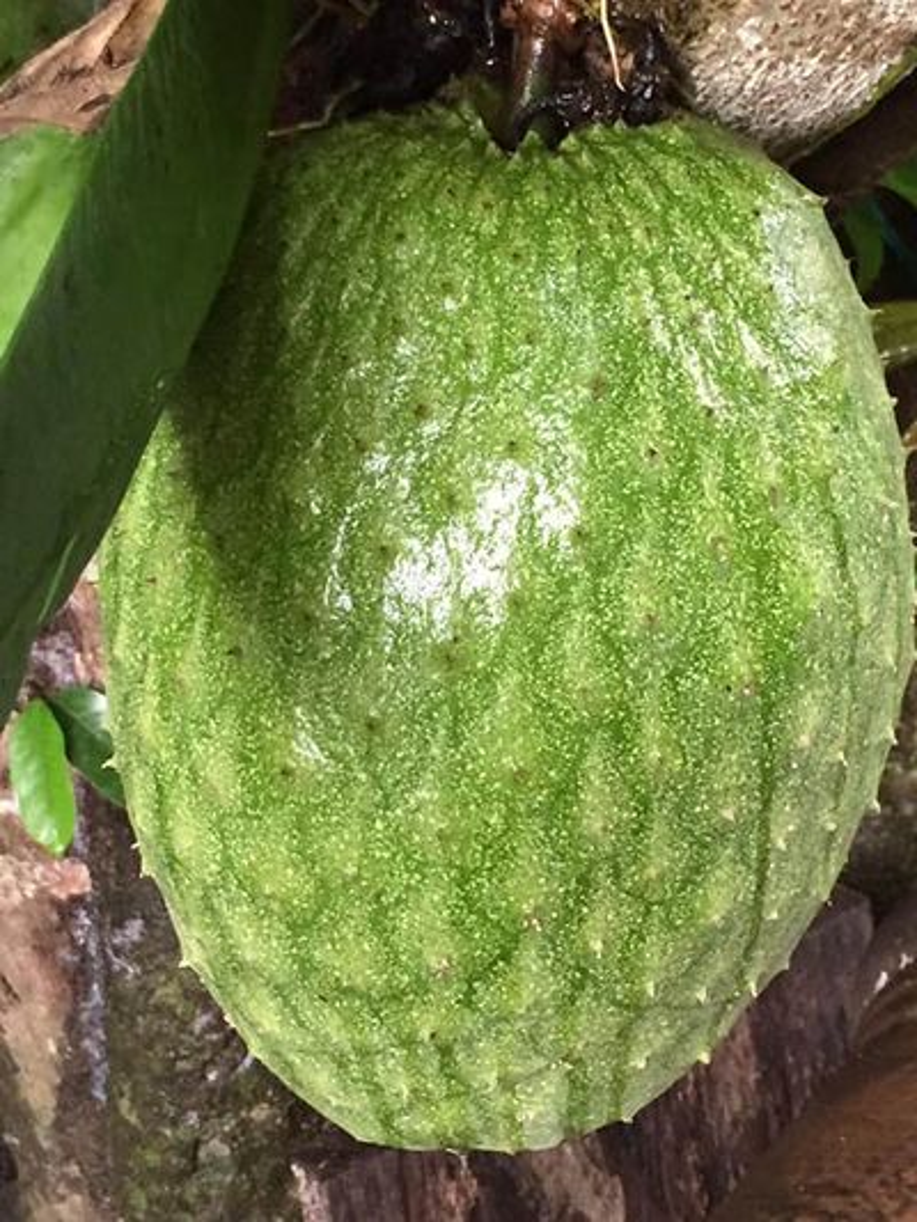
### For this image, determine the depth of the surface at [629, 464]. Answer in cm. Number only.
53.7

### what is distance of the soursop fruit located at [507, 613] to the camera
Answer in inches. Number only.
21.1

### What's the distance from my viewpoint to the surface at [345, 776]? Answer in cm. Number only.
54.4

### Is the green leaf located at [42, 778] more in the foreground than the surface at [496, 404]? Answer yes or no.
No

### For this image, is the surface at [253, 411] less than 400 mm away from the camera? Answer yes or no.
No

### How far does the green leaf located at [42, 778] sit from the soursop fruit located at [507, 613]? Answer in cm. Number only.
24.1

